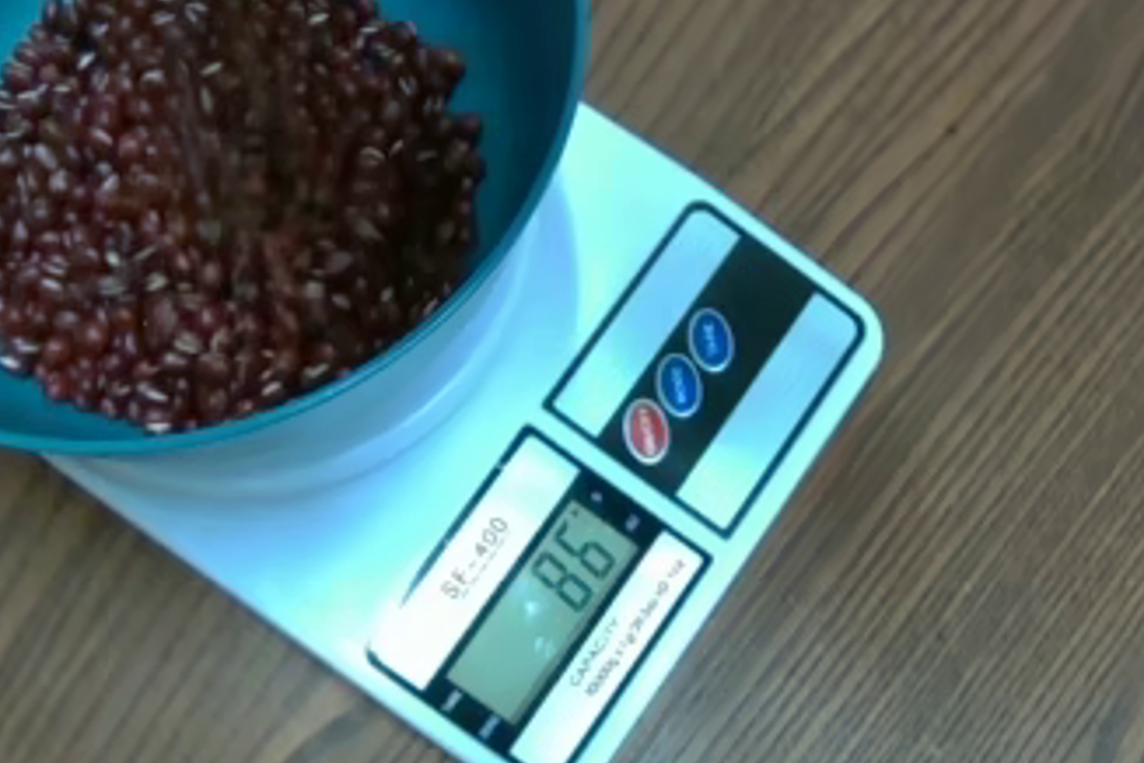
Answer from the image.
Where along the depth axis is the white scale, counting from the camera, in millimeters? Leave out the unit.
270
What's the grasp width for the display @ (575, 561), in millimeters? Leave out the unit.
20
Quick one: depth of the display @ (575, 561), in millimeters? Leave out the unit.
272
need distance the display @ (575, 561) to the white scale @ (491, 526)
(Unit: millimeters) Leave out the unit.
22
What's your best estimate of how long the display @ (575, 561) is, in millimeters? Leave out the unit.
51
